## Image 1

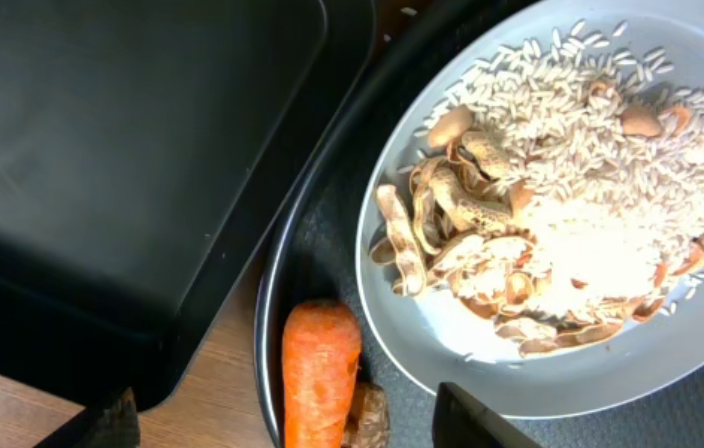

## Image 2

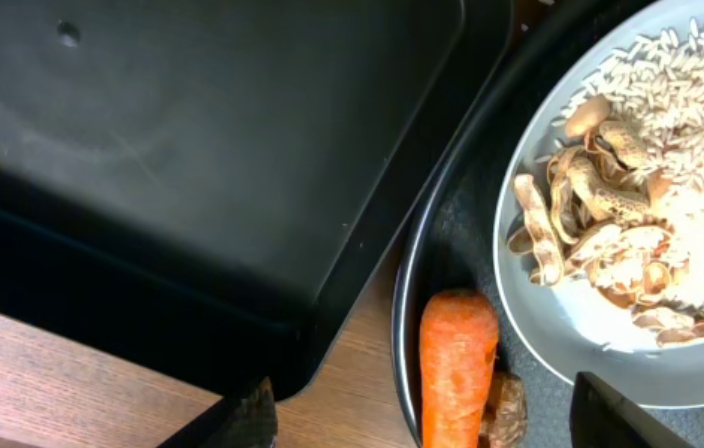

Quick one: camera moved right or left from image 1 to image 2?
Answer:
left
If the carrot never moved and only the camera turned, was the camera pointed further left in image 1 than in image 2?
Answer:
no
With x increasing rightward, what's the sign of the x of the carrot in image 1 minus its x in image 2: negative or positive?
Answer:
negative
